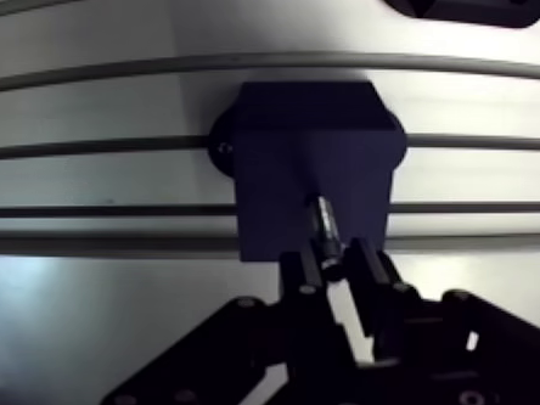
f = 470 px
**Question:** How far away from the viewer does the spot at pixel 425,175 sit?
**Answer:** 29.0 cm.

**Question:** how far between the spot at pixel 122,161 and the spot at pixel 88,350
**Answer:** 19.8 cm.

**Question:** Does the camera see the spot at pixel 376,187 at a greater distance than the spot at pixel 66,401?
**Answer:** No.

